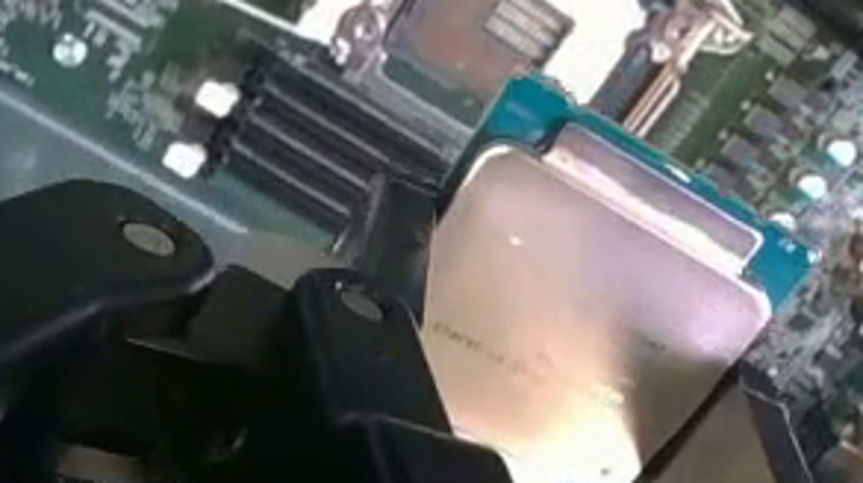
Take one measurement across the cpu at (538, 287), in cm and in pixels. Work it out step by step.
Real span ≈ 4.0 cm
Edge pixels: (440, 225), (706, 393)
Span in the image = √((706 − 440)² + (393 − 225)²) = 315 px
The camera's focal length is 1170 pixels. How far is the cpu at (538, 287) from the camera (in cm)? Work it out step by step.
Distance = focal length × real span / span in the image = 1170 × 4.0 / 315 = 14.9 cm
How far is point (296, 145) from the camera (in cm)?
32.8
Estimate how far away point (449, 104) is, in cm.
32.2
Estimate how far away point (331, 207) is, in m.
0.34
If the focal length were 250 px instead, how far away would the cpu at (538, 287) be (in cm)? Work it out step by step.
Distance = focal length × real span / span in the image = 250 × 4.0 / 315 = 3.2 cm
